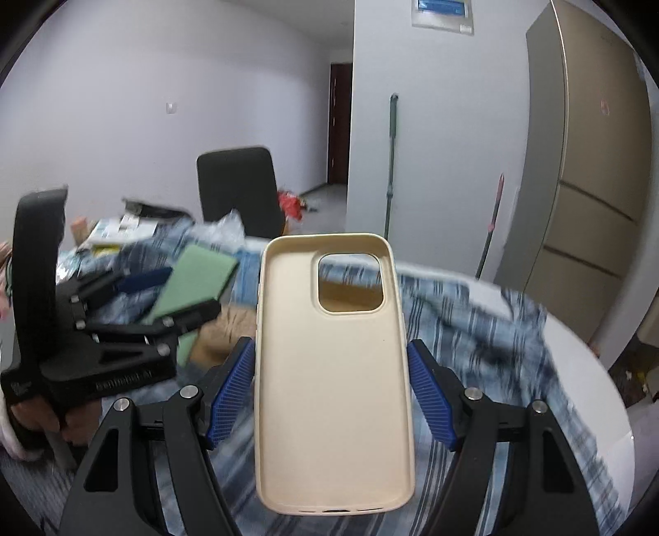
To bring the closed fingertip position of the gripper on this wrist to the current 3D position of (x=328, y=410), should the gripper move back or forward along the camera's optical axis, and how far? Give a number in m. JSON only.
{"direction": "back", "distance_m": 0.032}

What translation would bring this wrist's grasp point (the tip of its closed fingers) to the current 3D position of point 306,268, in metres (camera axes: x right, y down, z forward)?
(-0.013, -0.040, 0.005)

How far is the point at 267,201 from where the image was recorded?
1111 mm

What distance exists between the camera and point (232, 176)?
38.52 inches

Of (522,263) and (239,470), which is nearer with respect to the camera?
(239,470)

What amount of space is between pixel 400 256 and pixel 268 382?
4.636 ft

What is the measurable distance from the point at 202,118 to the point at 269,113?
0.968 meters

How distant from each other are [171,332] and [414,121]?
4.374 ft

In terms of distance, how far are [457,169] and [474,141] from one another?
0.588ft

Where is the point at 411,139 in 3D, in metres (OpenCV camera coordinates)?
(0.422, -0.688, 1.103)

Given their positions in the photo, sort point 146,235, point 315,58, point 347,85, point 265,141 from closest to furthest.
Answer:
point 146,235 < point 265,141 < point 315,58 < point 347,85

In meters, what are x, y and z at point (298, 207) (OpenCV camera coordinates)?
(-0.312, -0.707, 2.555)

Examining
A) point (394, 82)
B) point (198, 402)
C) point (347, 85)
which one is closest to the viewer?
point (198, 402)

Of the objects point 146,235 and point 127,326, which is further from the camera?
point 146,235

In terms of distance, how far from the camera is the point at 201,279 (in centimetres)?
18.8

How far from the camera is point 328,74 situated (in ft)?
10.209

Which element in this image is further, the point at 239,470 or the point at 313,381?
the point at 239,470

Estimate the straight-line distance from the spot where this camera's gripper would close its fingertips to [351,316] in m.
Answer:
0.021

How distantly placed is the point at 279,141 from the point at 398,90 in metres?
1.977

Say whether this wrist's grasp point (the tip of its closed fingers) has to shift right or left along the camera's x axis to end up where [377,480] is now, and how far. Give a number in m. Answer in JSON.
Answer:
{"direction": "right", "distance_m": 0.019}

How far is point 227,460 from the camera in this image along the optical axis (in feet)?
0.530

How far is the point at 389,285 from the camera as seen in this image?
0.128 m

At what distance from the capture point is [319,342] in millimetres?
114

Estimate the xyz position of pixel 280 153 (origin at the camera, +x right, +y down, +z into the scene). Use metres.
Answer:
(-0.567, -1.445, 2.730)

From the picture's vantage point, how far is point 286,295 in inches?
4.98

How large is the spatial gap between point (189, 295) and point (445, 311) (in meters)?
0.300

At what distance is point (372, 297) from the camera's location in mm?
325
